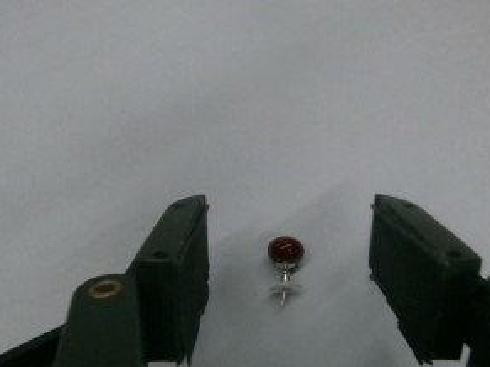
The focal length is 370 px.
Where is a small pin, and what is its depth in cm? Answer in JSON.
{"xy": [285, 248], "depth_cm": 11.8}
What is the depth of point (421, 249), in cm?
7.3
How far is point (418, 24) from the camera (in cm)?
16.6
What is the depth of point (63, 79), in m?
0.159
